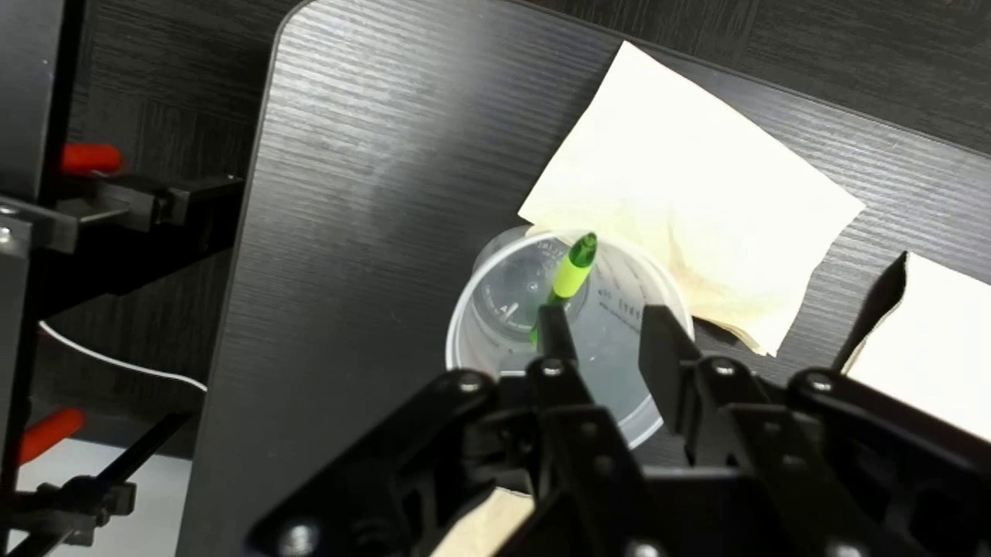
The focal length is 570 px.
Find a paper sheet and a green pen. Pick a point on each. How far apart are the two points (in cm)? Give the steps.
Paper sheet: at (669, 176), depth: about 30.6 cm
Green pen: at (576, 264), depth: about 20.2 cm
Gap in the image plane: about 8.1 cm
Depth gap = 30.6 - 20.2 = 10.4 cm
Straight-line distance = sqrt(gap in the image plane^2 + depth gap^2) = sqrt(8.1^2 + 10.4^2) = 13.2 cm
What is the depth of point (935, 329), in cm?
33.4
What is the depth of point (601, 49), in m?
0.292
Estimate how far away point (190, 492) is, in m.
0.324
